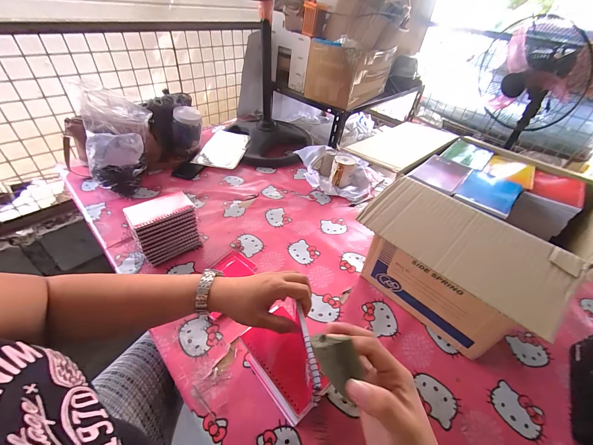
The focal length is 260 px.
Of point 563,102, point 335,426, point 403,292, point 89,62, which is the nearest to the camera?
point 335,426

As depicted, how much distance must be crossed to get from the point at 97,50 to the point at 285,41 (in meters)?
0.698

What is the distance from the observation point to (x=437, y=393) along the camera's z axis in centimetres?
48.0

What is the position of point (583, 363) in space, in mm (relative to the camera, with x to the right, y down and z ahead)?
(546, 267, 496)

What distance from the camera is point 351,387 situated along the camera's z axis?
0.214m

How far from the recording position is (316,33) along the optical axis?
1151mm

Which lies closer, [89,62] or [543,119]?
[89,62]

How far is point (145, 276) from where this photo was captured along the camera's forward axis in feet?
1.167

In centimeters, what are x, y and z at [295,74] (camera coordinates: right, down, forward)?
(-0.5, -67.5, 119.2)

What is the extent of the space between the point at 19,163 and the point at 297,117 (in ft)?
4.010

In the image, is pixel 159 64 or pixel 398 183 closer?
pixel 398 183

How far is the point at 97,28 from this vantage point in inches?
31.09

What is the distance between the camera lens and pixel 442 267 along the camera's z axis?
357 millimetres

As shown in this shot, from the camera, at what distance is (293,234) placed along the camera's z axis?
750mm

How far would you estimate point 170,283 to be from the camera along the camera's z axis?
349 millimetres

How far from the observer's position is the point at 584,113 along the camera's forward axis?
1.152 metres

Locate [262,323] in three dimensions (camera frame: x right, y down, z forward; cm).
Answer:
(-4.3, 13.0, 33.5)

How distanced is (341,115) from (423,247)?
859mm

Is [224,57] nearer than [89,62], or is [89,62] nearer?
[89,62]

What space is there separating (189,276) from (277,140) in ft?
2.851

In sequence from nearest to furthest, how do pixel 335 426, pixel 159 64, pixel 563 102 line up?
pixel 335 426
pixel 159 64
pixel 563 102

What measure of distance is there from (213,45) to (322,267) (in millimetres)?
1011

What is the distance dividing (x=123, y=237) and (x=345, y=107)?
90.2cm
